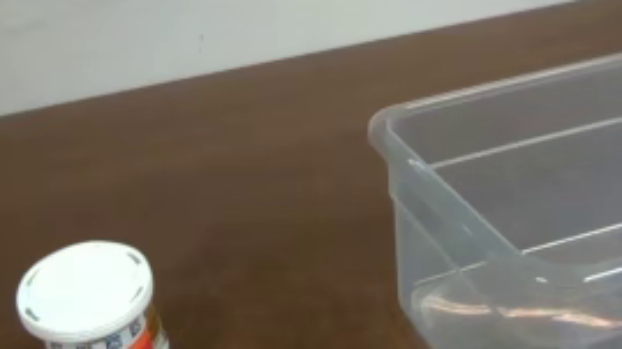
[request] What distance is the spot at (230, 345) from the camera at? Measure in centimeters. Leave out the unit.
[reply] 35.8
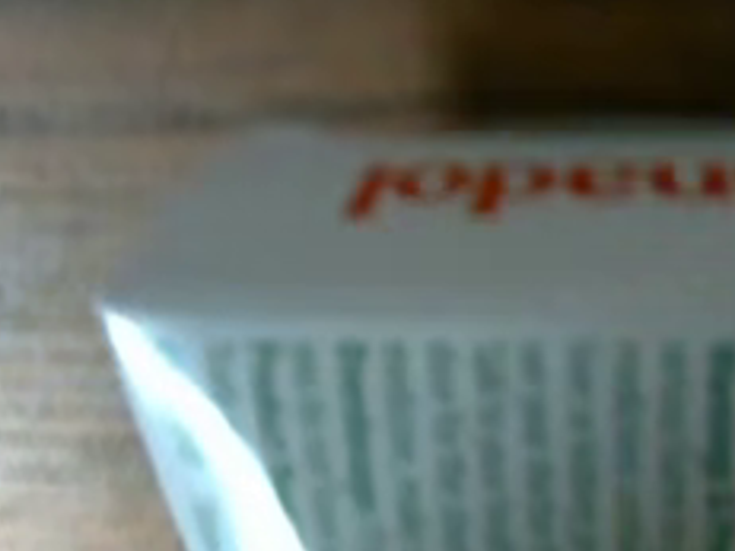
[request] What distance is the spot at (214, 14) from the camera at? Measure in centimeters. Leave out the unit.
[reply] 8.0
